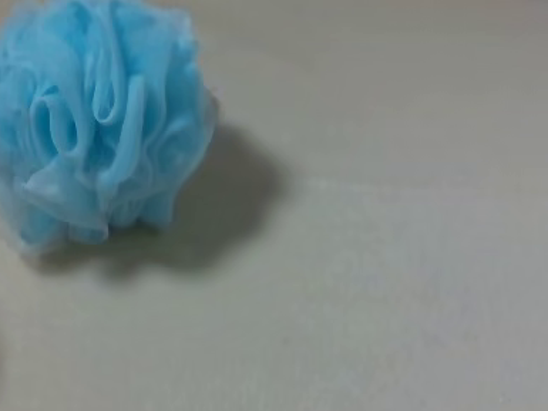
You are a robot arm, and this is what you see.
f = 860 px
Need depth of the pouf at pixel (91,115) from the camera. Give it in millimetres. Its depth is about 429 millimetres.
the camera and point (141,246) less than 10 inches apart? no
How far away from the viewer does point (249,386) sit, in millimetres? Its depth is about 430 millimetres.
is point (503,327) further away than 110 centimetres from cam no
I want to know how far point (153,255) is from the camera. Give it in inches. 19.0 inches from the camera.
